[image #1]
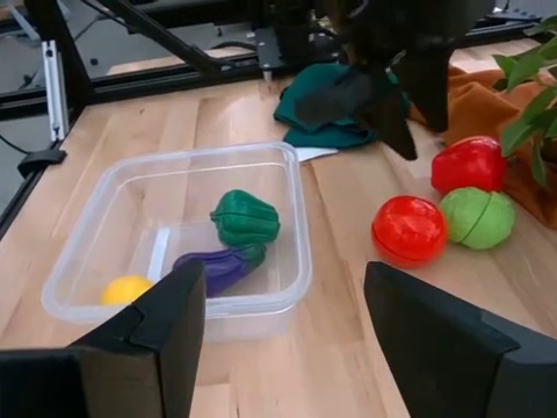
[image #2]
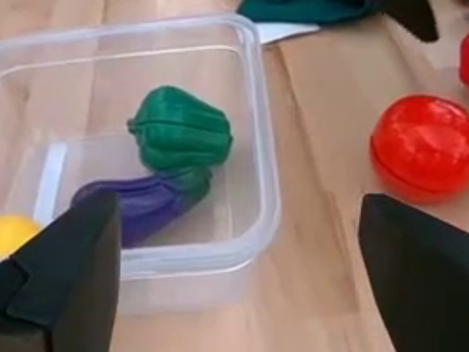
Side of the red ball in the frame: right.
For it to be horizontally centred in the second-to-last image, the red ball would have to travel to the left.
